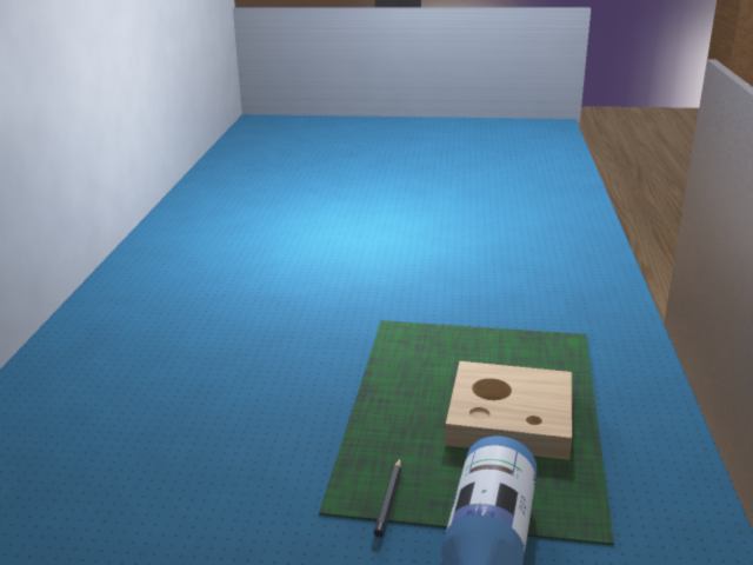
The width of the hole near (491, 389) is 4.4 cm.
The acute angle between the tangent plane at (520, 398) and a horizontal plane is 0 degrees.
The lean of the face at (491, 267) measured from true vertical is 90 degrees.
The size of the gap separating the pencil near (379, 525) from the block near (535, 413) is 5.7 cm.
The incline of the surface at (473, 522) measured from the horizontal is 16 degrees.
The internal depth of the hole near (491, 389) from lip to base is 2.4 cm.
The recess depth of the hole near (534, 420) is 0.8 cm.
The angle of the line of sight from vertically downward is 64 degrees.
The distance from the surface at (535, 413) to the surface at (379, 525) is 22.2 cm.
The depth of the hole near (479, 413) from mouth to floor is 0.3 cm.
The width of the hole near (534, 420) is 1.7 cm.
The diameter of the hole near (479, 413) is 2.2 cm.
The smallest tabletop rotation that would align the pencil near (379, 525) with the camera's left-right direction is 78 degrees.
